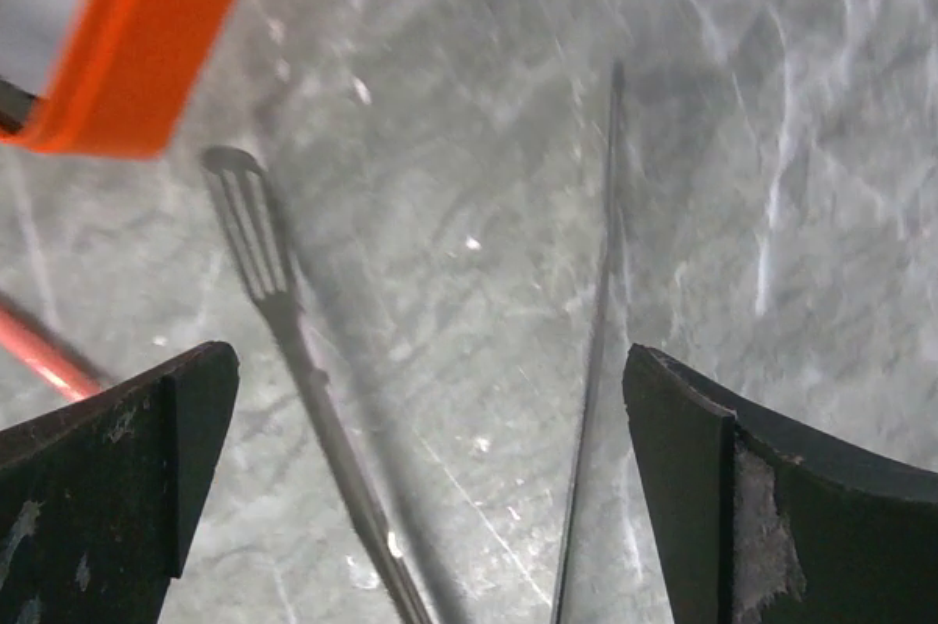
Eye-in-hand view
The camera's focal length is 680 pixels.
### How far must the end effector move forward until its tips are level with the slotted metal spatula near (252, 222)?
99 mm

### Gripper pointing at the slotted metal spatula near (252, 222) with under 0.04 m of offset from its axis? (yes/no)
no

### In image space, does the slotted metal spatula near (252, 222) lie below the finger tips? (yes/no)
no

